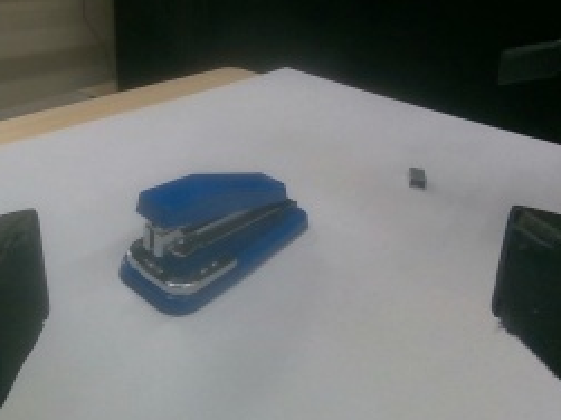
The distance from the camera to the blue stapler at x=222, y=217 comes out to 29.5 cm.
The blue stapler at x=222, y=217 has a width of 7.1 cm.
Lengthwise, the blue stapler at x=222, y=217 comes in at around 11.4 cm.
